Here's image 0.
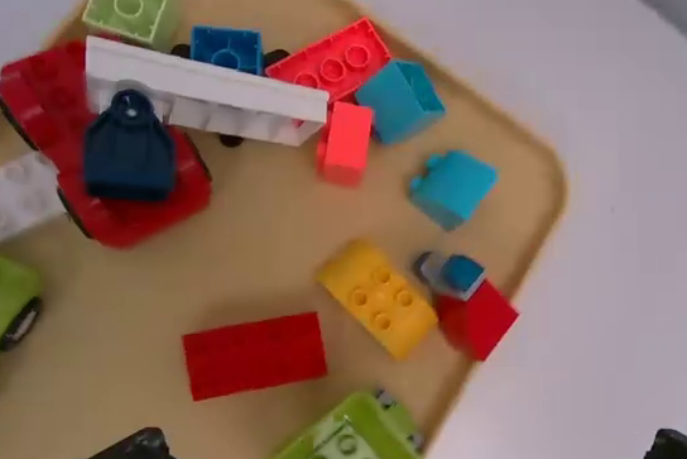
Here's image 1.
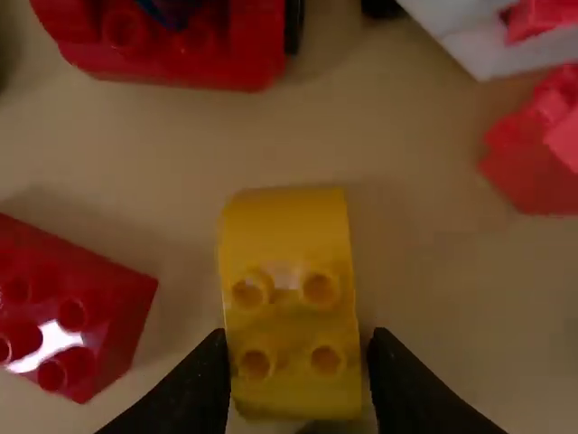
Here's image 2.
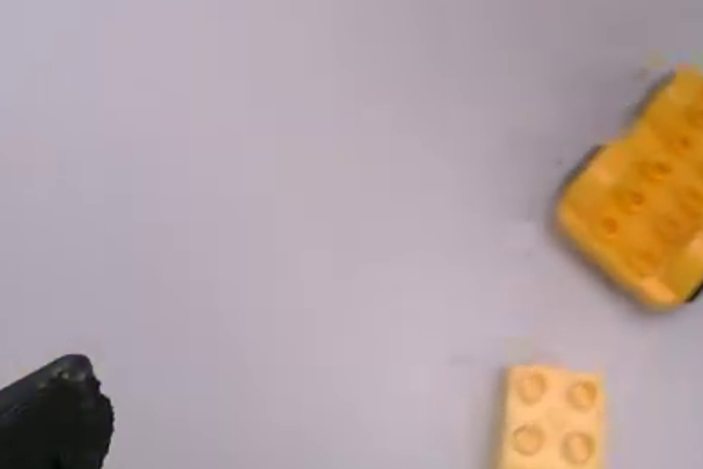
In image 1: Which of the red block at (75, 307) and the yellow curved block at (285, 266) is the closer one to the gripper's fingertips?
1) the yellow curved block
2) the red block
1
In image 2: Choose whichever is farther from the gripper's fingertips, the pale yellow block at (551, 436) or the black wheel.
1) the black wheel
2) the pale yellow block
1
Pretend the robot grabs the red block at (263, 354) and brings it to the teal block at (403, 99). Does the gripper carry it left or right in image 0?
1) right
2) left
1
